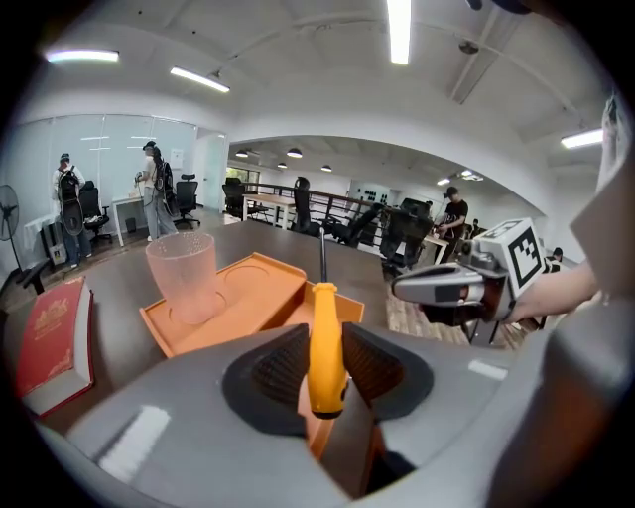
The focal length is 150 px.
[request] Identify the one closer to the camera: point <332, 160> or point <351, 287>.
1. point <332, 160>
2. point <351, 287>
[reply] 2
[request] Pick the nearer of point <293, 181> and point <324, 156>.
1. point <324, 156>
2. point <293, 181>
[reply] 1
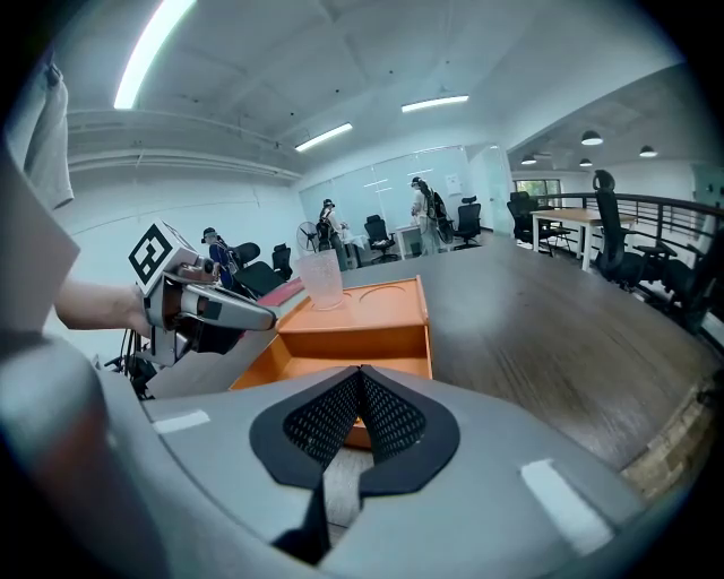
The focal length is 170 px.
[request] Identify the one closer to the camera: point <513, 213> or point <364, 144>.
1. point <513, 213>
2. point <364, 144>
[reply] 1
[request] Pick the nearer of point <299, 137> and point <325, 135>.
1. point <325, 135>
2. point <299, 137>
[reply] 1
